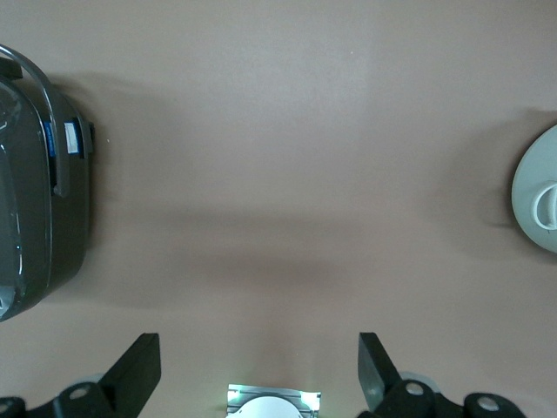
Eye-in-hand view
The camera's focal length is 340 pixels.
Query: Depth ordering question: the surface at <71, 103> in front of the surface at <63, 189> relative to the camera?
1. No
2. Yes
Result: 1
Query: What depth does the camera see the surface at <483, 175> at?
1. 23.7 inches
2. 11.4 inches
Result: 1
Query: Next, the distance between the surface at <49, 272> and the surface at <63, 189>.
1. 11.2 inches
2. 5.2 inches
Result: 2
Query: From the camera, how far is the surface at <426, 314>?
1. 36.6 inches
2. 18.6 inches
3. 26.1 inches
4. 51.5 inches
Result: 3
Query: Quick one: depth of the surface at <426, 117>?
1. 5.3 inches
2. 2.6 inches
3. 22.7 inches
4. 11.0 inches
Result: 3
